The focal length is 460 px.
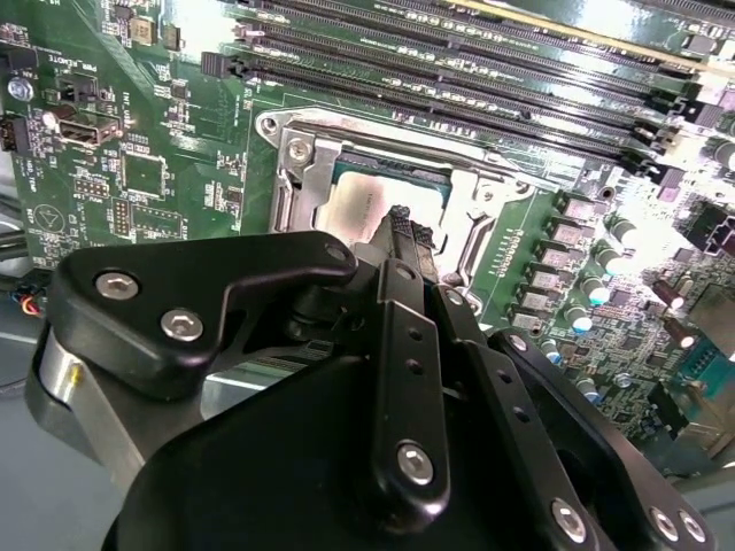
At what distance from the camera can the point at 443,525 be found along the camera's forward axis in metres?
0.06

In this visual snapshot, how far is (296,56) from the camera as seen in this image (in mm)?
147

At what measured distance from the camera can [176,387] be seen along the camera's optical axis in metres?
0.07

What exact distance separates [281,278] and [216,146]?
0.09m

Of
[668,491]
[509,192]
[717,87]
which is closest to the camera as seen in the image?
[668,491]

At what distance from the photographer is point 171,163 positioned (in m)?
0.17

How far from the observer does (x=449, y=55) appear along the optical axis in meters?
0.14

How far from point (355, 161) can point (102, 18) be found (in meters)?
0.09

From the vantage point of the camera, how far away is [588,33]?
140mm

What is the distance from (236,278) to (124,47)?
0.373ft

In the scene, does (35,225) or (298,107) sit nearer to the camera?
(298,107)

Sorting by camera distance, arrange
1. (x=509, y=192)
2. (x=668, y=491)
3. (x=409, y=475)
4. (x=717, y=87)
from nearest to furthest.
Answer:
1. (x=409, y=475)
2. (x=668, y=491)
3. (x=717, y=87)
4. (x=509, y=192)

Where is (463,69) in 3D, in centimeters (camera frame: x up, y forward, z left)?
(6.6, 14.6, -3.2)

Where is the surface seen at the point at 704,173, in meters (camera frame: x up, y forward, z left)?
(0.036, 0.162, -0.122)

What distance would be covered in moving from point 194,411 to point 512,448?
5.1 centimetres

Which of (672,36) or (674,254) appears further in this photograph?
(674,254)

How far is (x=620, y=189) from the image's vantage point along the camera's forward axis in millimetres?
167

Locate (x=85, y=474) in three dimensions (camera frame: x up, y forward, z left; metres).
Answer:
(-0.073, 0.164, 0.102)

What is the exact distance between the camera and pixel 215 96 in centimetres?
15.7

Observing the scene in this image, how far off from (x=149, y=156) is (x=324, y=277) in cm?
10.6

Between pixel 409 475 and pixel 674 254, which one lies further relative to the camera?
pixel 674 254

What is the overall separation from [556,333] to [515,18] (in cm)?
12.8

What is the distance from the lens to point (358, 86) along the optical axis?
150mm
